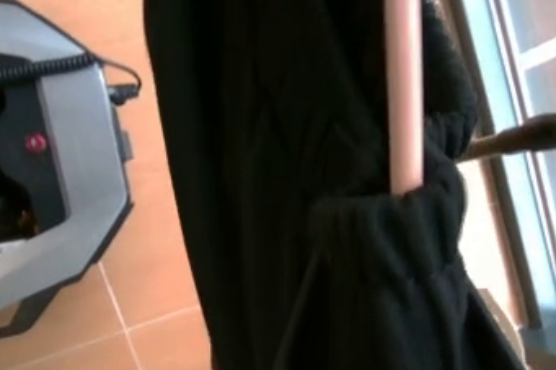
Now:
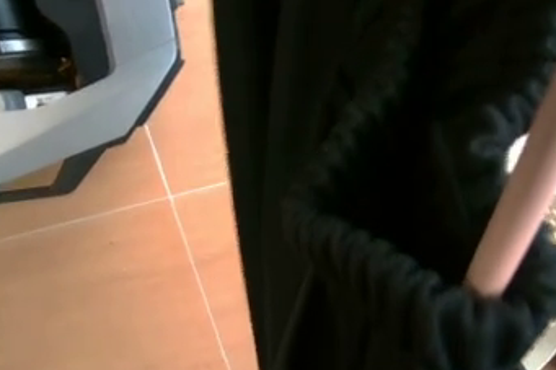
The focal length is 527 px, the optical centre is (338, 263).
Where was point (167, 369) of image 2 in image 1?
out of view
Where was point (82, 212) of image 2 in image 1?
[38, 353]
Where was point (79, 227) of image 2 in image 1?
[34, 368]
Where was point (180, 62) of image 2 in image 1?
[130, 205]
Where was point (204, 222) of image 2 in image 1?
[160, 352]
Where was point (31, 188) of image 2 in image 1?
out of view
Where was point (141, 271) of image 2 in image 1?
out of view
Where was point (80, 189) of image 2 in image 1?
[36, 328]
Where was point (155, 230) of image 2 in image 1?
[111, 364]
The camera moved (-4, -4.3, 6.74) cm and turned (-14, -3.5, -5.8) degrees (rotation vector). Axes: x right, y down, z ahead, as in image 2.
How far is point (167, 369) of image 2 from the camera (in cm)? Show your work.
In image 1: out of view, so can't triangulate
Depth ≈ 124.9 cm
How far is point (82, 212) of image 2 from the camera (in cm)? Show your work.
In image 1: (38, 353)
Lens distortion: small
Without the rotation = (38, 353) rotated by (14, 3.5, 5.8) degrees = (80, 195)
Disparity in y = 195 - 212 = -17 px
Pixels from centre = 195 - 263 = -68 px
Depth = (focal length * move down - pixels from centre * move ahead) / disparity = (527 * (-4.3) - (-68) * 6.74) / (-17) = (-2266.1 - (-458.32)) / (-17) = -1807.78 / (-17) = 106.3 cm
